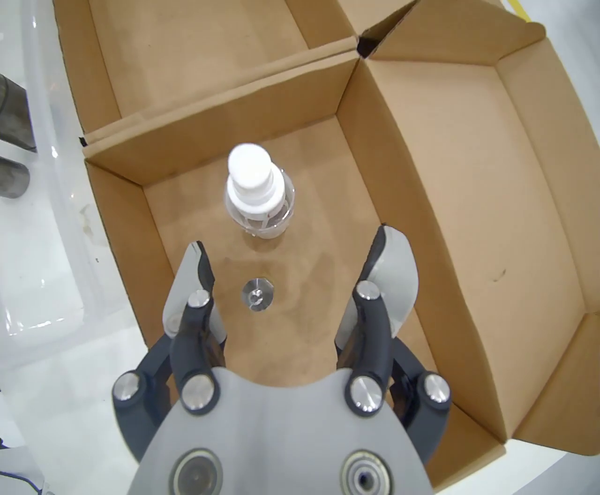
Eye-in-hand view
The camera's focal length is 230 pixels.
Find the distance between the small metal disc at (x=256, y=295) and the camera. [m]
0.210
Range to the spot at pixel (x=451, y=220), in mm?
158
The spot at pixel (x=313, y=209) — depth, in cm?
21.6
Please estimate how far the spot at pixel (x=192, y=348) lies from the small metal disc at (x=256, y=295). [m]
0.142
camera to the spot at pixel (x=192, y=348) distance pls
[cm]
6.9
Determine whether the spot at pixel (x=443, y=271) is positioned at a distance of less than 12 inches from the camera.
yep
